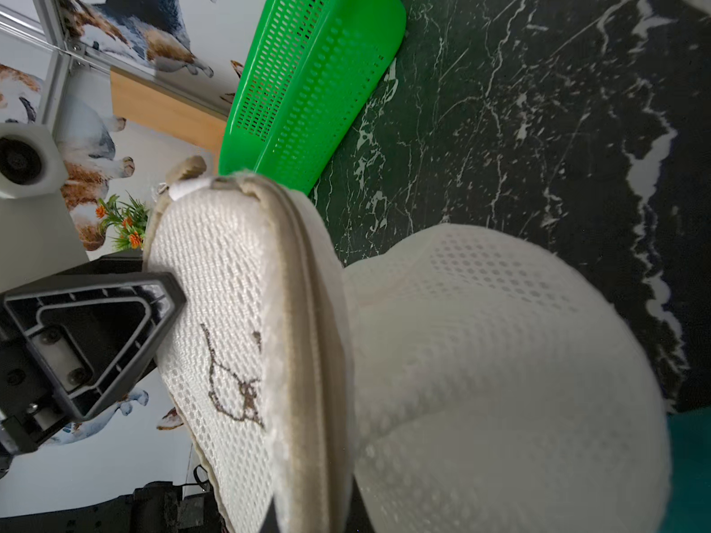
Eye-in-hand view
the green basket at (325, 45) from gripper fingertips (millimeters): 306
